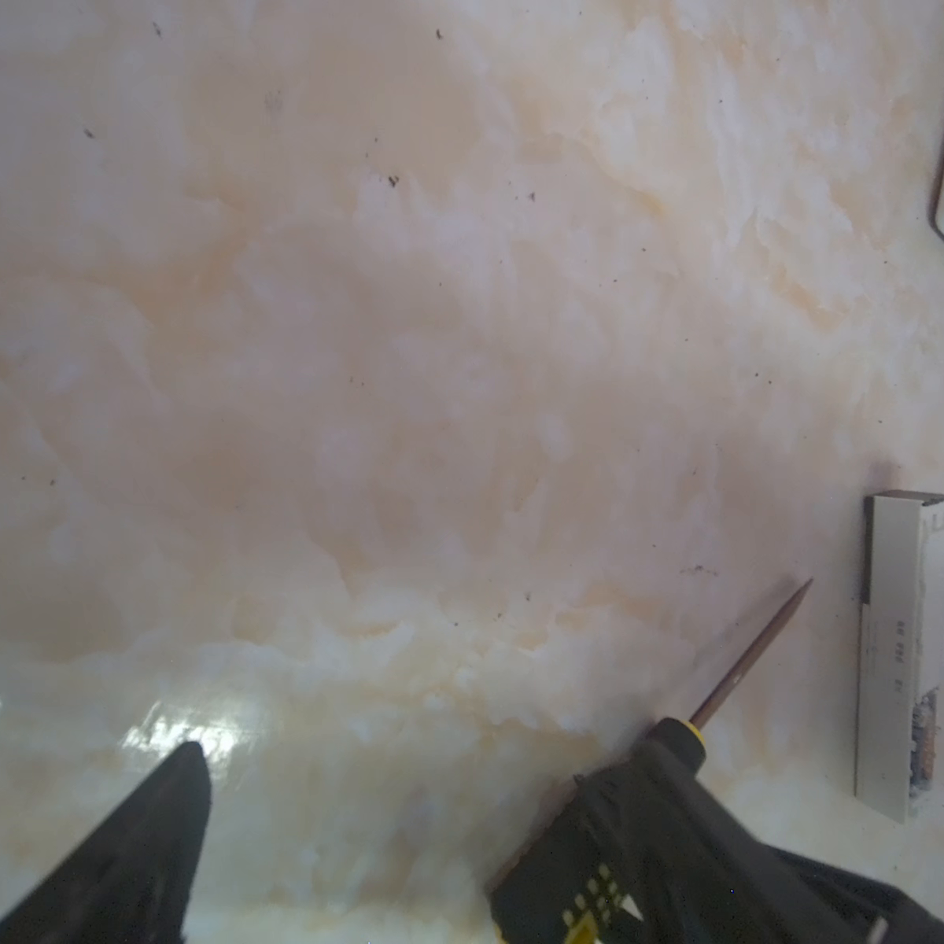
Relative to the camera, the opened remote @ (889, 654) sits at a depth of 25.5cm.
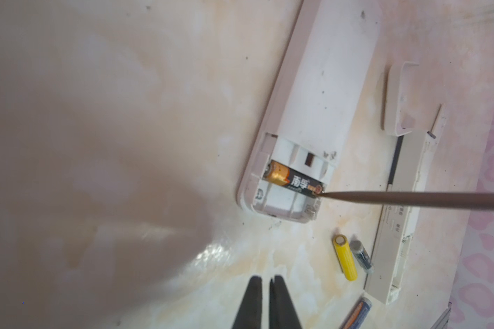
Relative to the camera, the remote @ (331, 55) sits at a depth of 11.4cm.
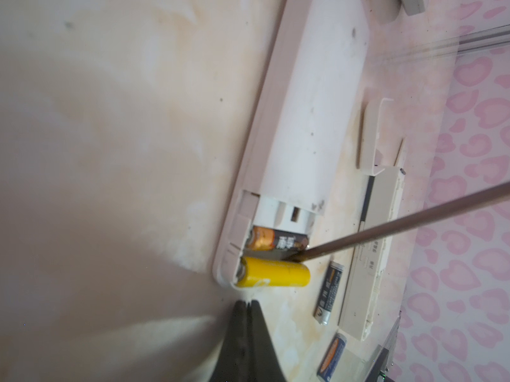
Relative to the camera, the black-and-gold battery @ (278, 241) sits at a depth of 8.7cm.
